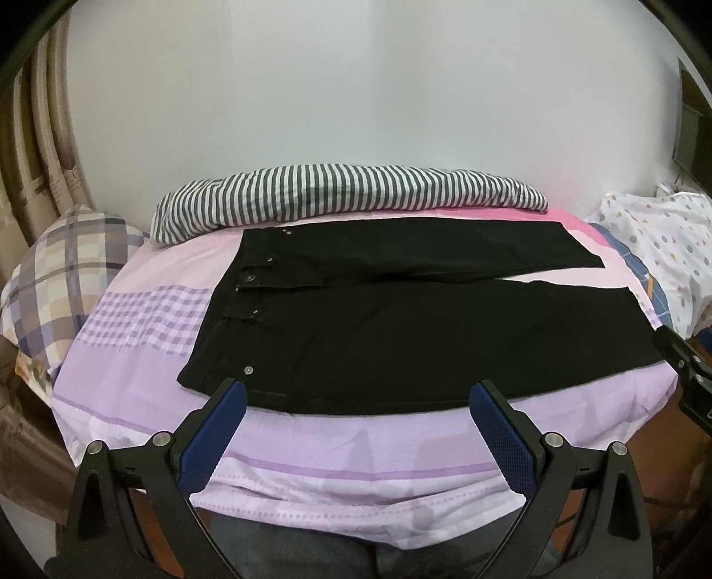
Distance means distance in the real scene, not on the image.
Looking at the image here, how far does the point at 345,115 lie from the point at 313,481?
2.356 feet

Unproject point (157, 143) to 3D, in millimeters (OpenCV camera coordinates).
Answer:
(-579, -455, 532)

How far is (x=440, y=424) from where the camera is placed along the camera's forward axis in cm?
24.5

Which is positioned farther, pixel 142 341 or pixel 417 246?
pixel 417 246

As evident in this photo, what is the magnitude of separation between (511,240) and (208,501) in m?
0.629

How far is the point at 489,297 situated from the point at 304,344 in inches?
10.44

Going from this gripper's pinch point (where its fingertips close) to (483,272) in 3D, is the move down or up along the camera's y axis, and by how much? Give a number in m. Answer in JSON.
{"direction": "up", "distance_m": 0.082}

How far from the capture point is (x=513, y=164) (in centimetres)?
64.6

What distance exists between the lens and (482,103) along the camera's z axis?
0.537 m

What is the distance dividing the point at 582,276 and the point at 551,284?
117 mm

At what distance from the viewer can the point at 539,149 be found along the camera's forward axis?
60.8cm

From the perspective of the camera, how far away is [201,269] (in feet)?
1.468

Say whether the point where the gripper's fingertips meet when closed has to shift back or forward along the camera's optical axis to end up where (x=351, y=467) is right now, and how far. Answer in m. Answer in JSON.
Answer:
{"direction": "forward", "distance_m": 0.085}

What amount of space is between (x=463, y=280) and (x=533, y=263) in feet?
0.572

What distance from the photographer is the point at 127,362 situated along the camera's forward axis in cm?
29.2

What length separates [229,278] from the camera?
416 mm

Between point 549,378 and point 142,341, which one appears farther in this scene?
point 142,341

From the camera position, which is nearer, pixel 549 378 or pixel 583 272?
pixel 549 378

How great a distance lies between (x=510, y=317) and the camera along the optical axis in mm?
341

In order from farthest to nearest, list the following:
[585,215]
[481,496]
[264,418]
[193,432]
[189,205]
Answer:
[585,215]
[189,205]
[264,418]
[481,496]
[193,432]

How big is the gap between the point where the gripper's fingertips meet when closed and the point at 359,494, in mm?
147

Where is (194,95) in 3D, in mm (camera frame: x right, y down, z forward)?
(-429, -538, 468)

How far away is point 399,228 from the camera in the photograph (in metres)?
0.517

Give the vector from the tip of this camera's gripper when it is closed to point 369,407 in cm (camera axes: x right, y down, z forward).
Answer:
(1.1, 7.0, 13.0)

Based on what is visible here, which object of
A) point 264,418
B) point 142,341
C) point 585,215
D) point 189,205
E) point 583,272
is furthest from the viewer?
point 585,215

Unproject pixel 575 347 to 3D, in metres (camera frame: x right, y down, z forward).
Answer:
(0.304, 0.064, 0.294)

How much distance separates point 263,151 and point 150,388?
0.609 meters
